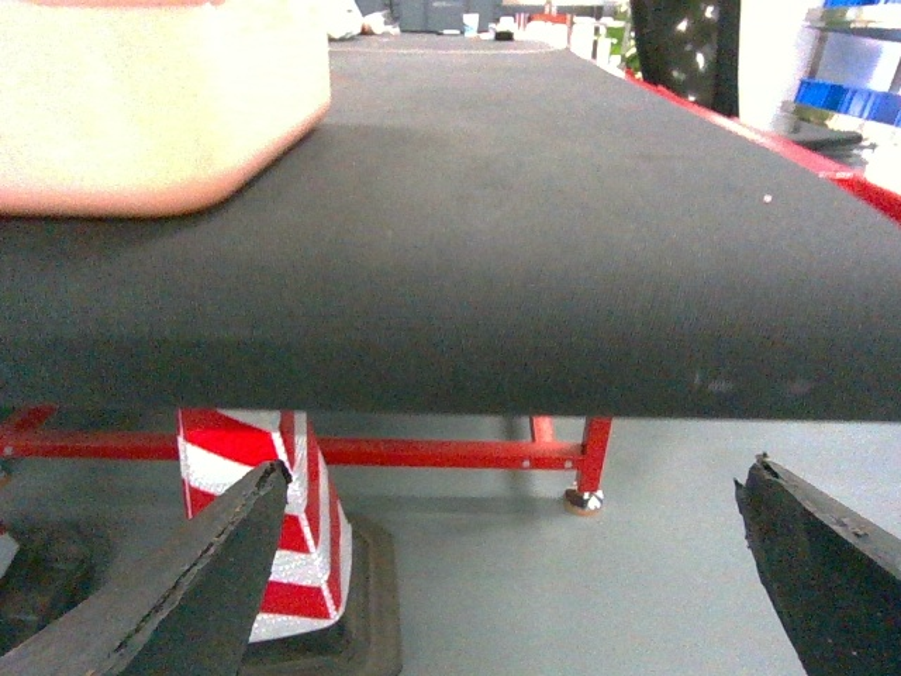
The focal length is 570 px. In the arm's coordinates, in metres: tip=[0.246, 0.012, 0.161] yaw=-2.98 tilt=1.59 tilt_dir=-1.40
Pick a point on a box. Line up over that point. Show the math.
Box: pixel (156, 97)
Going straight down, the gripper lands at: (501, 579)
Gap right in the picture ≈ -0.138 m
Gap up in the picture ≈ 0.175 m
Picture right, in the arm's axes = (cos(yaw), sin(yaw)) = (cos(-2.98), sin(-2.98)) = (-0.987, -0.161)
Picture up, in the arm's axes = (-sin(yaw), cos(yaw)) = (0.161, -0.987)
Move = gap right × picture right + gap up × picture up = -0.138 × (-0.987, -0.161) + 0.175 × (0.161, -0.987) = (0.164, -0.151) m
Target = tip + move = (0.246, 0.012) + (0.164, -0.151) = (0.410, -0.139) m
Distance to move = √(0.164² + (-0.151)²) = 0.223 m
Lined up to begin with (within 0.02 m)? 0.223 ≥ 0.02, so no
